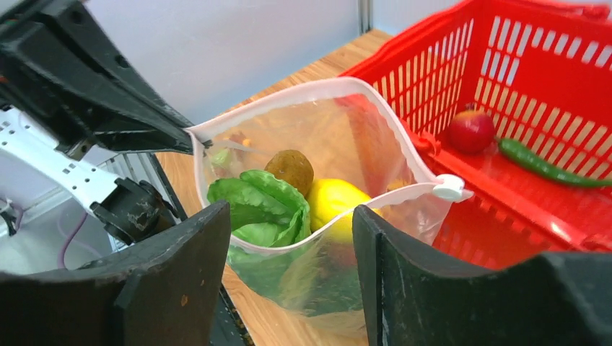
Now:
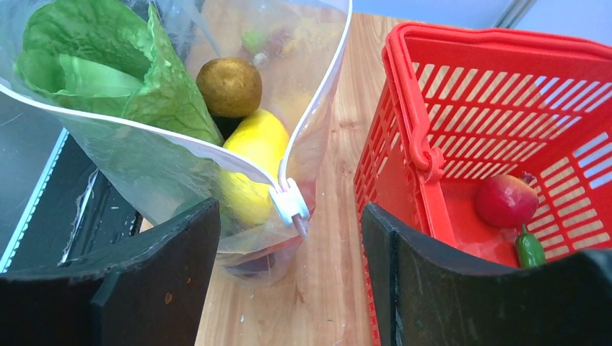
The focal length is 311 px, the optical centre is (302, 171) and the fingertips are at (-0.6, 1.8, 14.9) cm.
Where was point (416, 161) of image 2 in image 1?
[419, 147]
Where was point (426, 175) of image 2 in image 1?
[432, 150]
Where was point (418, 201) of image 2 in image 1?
[439, 167]
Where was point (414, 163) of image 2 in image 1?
[420, 149]
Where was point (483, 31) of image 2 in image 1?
[380, 49]
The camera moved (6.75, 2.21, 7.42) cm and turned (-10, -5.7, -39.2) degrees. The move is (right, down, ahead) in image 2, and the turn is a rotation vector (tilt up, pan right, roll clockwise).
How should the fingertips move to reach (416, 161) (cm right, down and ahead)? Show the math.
Same point in image 1: (419, 147)
Lens distortion: small
With the camera's turn undone = (419, 147) rotated by (10, 5.7, 39.2) degrees = (461, 188)
Shift in x = 461 − 416 = 45 px
Pixels from centre = 461 − 302 = 159 px
Depth = (focal length × move right − pixels from centre × move ahead) / shift = (311 × 6.75 − 159 × 7.42) / 45 = (2099.25 − 1179.78) / 45 = 919.47 / 45 = 20.4 cm
Right of the camera = (x − centre x) × depth / focal length = (416 − 302) × 20.4 / 311 = 7.5 cm
Down from the camera = (y − centre y) × depth / focal length = (161 − 171) × 20.4 / 311 = -0.7 cm
Offset = (right, down, depth) − fingertips = (7.5, -0.7, 20.4) − (-0.6, 1.8, 14.9) = (8.1, -2.5, 5.5) cm
Would closing now pinch that exact spot? no
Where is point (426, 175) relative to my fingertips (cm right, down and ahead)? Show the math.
Same point in image 1: (432, 150)
Lens distortion: small
With the camera's turn undone = (432, 150) rotated by (10, 5.7, 39.2) degrees = (469, 199)
Shift in x = 469 − 426 = 43 px
Pixels from centre = 469 − 302 = 167 px
Depth = (focal length × move right − pixels from centre × move ahead) / shift = (311 × 6.75 − 167 × 7.42) / 43 = (2099.25 − 1239.14) / 43 = 860.11 / 43 = 20.0 cm
Right of the camera = (x − centre x) × depth / focal length = (426 − 302) × 20.0 / 311 = 8.0 cm
Down from the camera = (y − centre y) × depth / focal length = (175 − 171) × 20.0 / 311 = 0.3 cm
Offset = (right, down, depth) − fingertips = (8.0, 0.3, 20.0) − (-0.6, 1.8, 14.9) = (8.6, -1.5, 5.1) cm
Would closing now pinch that exact spot? no
